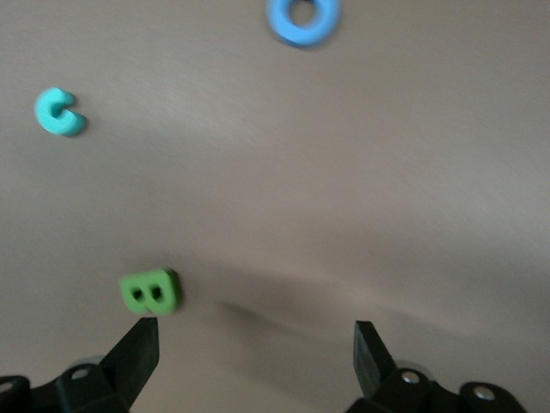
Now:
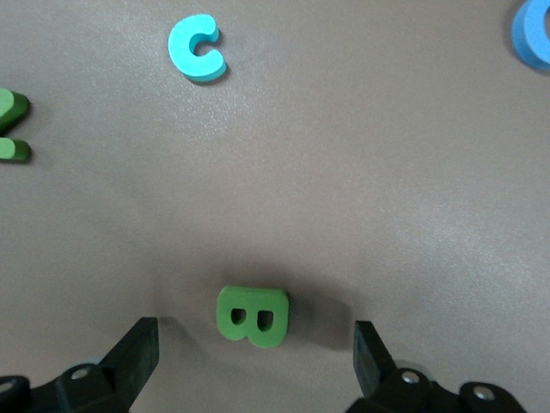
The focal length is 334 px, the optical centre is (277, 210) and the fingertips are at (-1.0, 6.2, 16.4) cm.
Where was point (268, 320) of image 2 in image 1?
[159, 292]
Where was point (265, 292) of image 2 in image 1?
[150, 273]
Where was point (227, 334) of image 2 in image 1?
[132, 308]
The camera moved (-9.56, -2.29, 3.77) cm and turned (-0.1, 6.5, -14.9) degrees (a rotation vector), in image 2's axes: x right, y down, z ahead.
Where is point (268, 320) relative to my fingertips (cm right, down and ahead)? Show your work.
In image 1: (159, 292)
Lens distortion: small
Without the rotation = (159, 292) rotated by (0.1, -6.5, 14.9) degrees = (96, 256)
Parallax in x = 96 - 268 = -172 px
Pixels from centre = 96 - 277 = -181 px
Depth = (focal length * move right - pixels from centre * move ahead) / parallax = (334 * (-9.56) - (-181) * 3.77) / (-172) = (-3193.04 - (-682.37)) / (-172) = -2510.67 / (-172) = 14.6 cm
Right of the camera = (x - centre x) * depth / focal length = (268 - 277) * 14.6 / 334 = -0.4 cm
Down from the camera = (y - centre y) * depth / focal length = (320 - 210) * 14.6 / 334 = 4.8 cm
From the fingertips = (right, down, depth) - fingertips = (-0.4, 4.8, 14.6) - (-1.0, 6.2, 16.4) = (0.6, -1.4, -1.8) cm
If I closed now, would that point be between the fingertips? maybe
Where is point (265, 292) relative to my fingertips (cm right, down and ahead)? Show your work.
In image 1: (150, 273)
Lens distortion: small
Without the rotation = (150, 273) rotated by (0.1, -6.5, 14.9) degrees = (92, 234)
Parallax in x = 92 - 265 = -173 px
Pixels from centre = 92 - 277 = -185 px
Depth = (focal length * move right - pixels from centre * move ahead) / parallax = (334 * (-9.56) - (-185) * 3.77) / (-173) = (-3193.04 - (-697.45)) / (-173) = -2495.59 / (-173) = 14.4 cm
Right of the camera = (x - centre x) * depth / focal length = (265 - 277) * 14.4 / 334 = -0.5 cm
Down from the camera = (y - centre y) * depth / focal length = (292 - 210) * 14.4 / 334 = 3.5 cm
From the fingertips = (right, down, depth) - fingertips = (-0.5, 3.5, 14.4) - (-1.0, 6.2, 16.4) = (0.5, -2.7, -2.0) cm
If I closed now, would that point be between the fingertips? no
